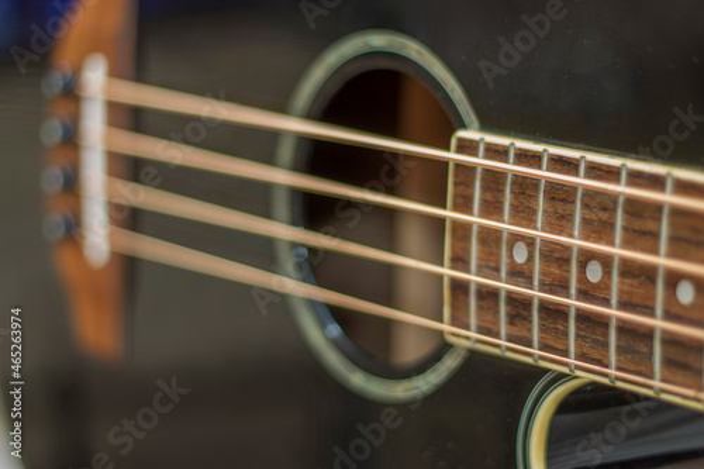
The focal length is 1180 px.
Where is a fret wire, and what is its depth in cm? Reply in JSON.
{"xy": [617, 278], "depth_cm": 31.2}
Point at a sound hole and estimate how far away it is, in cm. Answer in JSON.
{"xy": [378, 223], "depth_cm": 42.7}
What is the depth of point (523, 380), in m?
0.341
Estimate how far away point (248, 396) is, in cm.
43.0
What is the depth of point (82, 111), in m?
0.450
